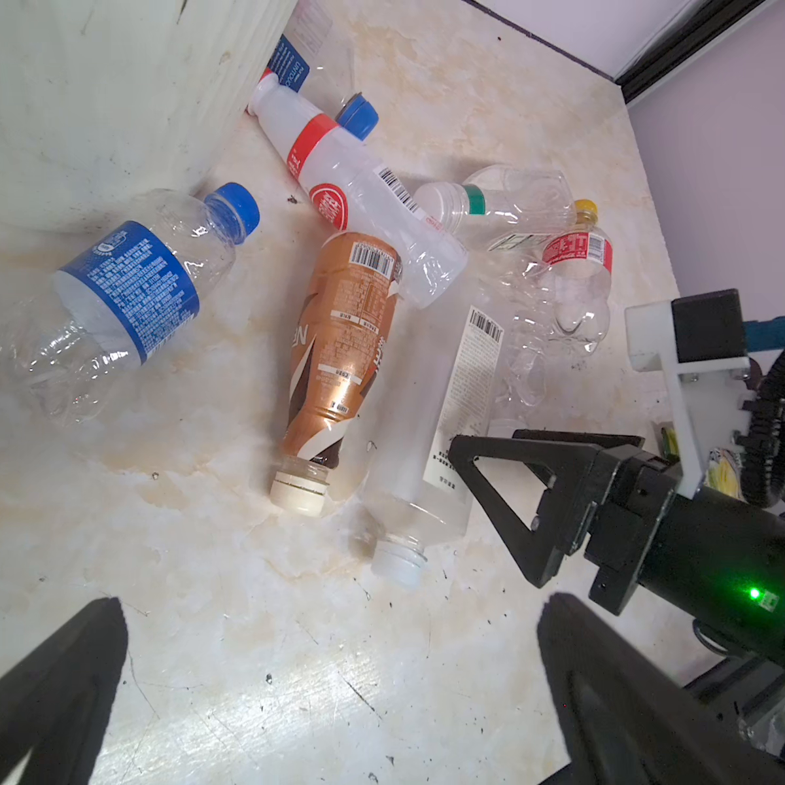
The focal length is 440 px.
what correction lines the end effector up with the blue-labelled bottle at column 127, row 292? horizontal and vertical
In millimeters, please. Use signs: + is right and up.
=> -91, 28
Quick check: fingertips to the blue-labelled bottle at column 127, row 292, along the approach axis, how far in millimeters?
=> 137
